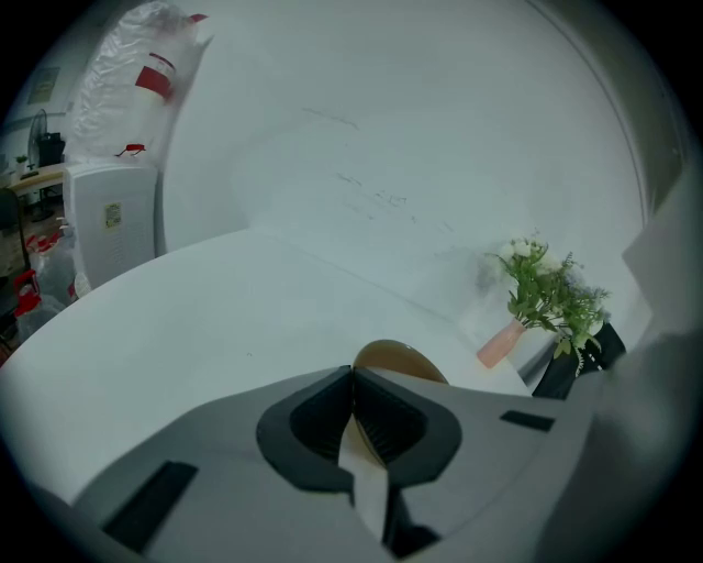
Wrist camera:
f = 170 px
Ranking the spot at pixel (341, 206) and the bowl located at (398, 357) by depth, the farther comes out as the spot at pixel (341, 206).
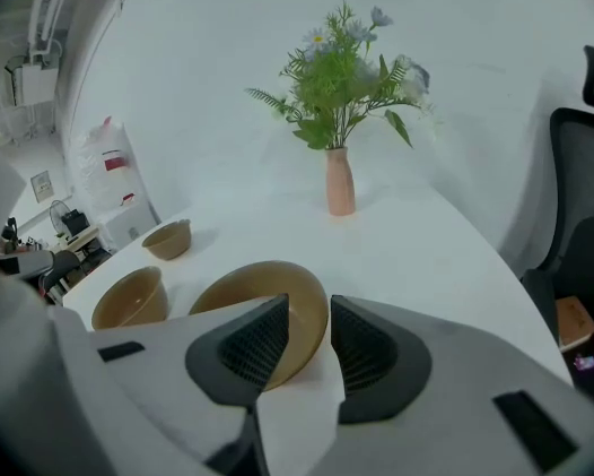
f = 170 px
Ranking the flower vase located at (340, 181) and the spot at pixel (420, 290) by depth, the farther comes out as the flower vase located at (340, 181).
